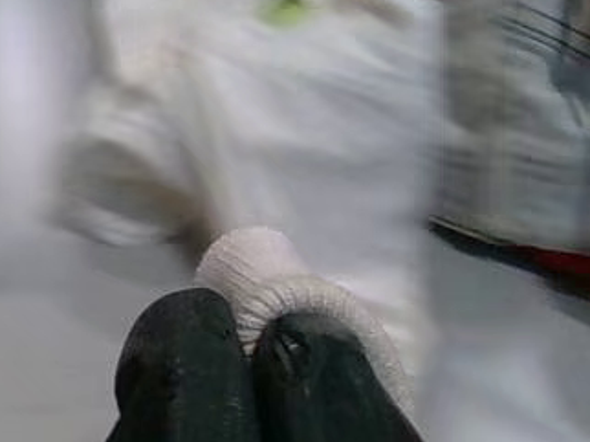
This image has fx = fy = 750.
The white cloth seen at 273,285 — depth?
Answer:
3.6in
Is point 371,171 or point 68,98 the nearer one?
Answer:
point 371,171
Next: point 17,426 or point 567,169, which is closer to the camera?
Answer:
point 17,426
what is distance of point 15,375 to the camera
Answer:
9.5in
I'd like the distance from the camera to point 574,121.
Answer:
12.2in
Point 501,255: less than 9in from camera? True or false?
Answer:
false
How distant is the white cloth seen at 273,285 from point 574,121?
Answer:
9.8in
